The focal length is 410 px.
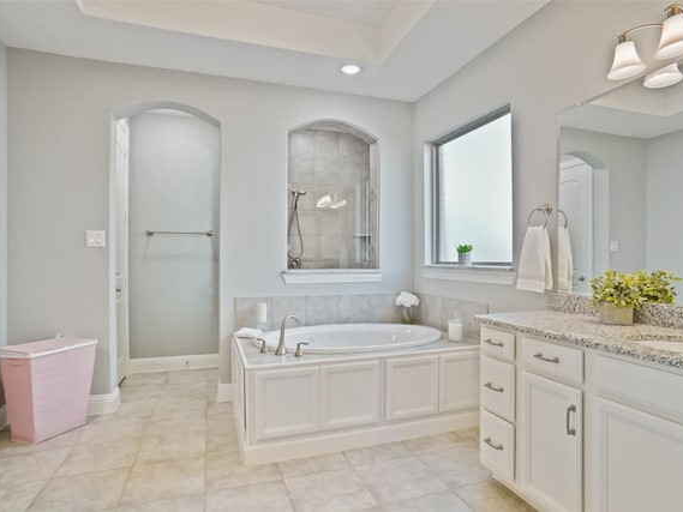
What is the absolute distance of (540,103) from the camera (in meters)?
2.33

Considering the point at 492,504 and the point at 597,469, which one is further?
the point at 492,504

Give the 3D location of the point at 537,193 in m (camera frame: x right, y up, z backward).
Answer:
(1.16, 0.37, -2.38)

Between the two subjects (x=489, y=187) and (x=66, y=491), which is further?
(x=489, y=187)

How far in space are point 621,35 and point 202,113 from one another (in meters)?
2.76

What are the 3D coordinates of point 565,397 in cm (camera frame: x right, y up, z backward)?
(86, -54, -153)

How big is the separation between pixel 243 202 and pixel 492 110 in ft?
6.52

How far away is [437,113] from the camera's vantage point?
339cm

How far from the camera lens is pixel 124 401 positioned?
10.7 feet

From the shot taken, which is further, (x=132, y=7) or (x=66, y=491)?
(x=132, y=7)

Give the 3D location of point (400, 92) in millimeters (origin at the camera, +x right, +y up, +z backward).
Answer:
(512, 1413, -3522)

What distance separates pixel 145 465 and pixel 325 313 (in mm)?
1683

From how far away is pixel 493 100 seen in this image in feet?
8.86

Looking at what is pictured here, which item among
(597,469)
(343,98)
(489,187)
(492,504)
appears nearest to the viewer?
(597,469)

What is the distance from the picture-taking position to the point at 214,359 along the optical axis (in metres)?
4.24

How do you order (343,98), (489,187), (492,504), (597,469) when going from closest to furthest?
(597,469) → (492,504) → (489,187) → (343,98)

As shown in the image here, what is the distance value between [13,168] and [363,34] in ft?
8.46

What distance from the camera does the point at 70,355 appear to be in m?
2.67

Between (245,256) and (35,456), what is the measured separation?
1.76 meters

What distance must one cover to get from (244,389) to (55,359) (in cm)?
125

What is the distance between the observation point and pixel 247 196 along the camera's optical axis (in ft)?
10.9

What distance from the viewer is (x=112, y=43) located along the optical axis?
2.74 meters

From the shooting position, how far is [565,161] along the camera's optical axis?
215 centimetres
